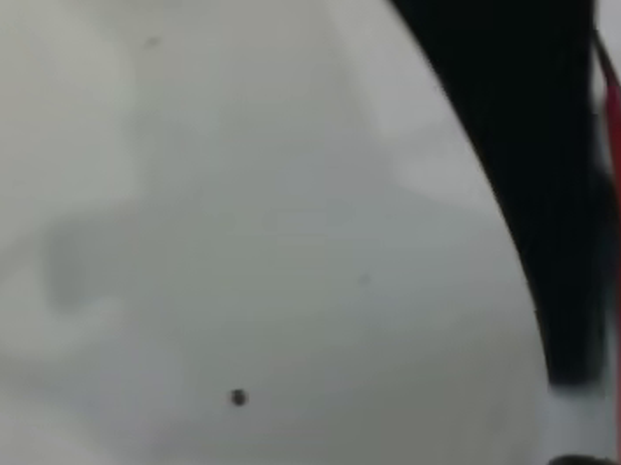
Input: Tell me the distance from the viewpoint to the spot at pixel x=400, y=371. Round it.
Output: 29 centimetres.
Input: From the camera, how far is the spot at pixel x=411, y=118? Round it.
Output: 32 centimetres.
Input: Need depth of the spot at pixel x=204, y=204 from the camera. Round it.
Output: 30 centimetres.
Input: How far is the spot at pixel x=246, y=364 from me, looking through this camera? Round it.
Output: 29 centimetres.
Input: Measure how far the spot at pixel x=23, y=255 and the spot at pixel x=400, y=371 are from each other. Round it.
Output: 11 centimetres.
Input: Can you tell how far the spot at pixel x=309, y=297 is from the camera? Round it.
Output: 30 centimetres.
Input: What distance is the spot at pixel x=179, y=107 from the camera at? Round it.
Output: 32 centimetres.
